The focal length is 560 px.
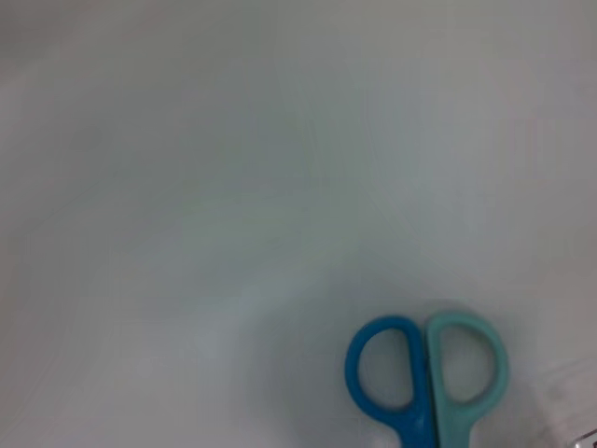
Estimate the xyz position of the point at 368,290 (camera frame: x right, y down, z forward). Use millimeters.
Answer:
(22, 22, 194)

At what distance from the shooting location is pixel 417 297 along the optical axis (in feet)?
0.63

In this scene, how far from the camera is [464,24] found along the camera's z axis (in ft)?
0.67

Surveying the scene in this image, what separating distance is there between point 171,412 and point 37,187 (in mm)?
93

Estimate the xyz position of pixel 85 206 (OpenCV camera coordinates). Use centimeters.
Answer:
(-7.8, -0.7, 20.3)

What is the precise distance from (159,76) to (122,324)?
0.296ft

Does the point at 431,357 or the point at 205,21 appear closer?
the point at 431,357

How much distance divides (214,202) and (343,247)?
0.05 metres

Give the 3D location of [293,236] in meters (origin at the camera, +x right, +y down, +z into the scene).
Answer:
(-0.004, 0.004, 0.198)

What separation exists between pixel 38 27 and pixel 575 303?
0.707 ft

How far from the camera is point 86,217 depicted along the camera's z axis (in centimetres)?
20.2

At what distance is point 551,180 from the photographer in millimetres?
196

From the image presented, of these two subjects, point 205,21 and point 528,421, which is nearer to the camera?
point 528,421

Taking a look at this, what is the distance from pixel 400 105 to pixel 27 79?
13.7 centimetres

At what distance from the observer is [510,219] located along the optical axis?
195mm

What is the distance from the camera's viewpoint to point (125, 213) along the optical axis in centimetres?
20.2

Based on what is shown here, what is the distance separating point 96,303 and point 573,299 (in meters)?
0.16

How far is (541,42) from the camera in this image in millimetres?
203

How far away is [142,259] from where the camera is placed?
0.653 ft

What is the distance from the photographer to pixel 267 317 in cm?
19.4
